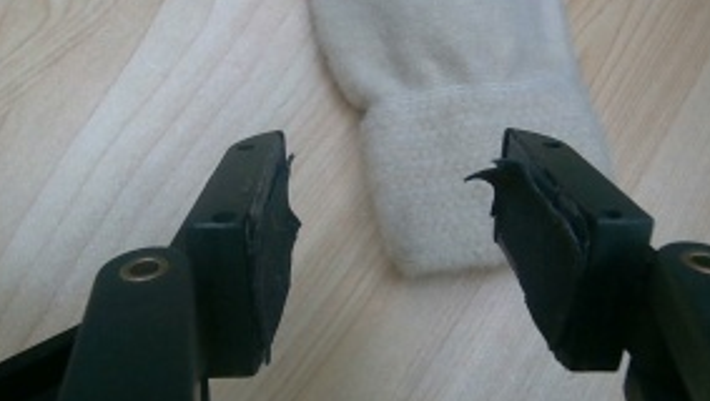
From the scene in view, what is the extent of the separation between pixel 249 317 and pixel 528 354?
0.107m

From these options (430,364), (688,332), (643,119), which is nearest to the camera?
(688,332)

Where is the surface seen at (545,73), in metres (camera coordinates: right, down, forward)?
(0.061, -0.040, 0.172)

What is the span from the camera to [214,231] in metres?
0.079

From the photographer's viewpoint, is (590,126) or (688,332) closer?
(688,332)

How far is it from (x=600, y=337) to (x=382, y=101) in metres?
0.097

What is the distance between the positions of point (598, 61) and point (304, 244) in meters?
0.125

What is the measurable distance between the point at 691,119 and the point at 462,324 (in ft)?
0.373

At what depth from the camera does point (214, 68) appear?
7.04 inches

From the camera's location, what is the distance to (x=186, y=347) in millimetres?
62

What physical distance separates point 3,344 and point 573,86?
0.186m

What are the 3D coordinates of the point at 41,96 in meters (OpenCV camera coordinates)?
(-0.099, -0.033, 0.170)

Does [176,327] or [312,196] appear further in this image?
[312,196]

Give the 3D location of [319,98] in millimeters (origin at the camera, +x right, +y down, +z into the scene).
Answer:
(-12, -34, 179)

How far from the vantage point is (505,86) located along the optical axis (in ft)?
0.540

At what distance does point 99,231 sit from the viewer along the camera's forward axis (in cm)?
15.9

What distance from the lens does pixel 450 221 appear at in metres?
0.153

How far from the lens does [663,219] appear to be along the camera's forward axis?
0.178 meters

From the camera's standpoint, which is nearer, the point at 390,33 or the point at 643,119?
the point at 390,33

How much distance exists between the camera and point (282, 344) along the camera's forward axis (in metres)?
0.155

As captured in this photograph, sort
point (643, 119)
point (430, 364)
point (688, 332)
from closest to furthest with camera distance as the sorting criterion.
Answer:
1. point (688, 332)
2. point (430, 364)
3. point (643, 119)

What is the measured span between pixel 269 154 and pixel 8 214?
4.06 inches

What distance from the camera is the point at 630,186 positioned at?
180 millimetres
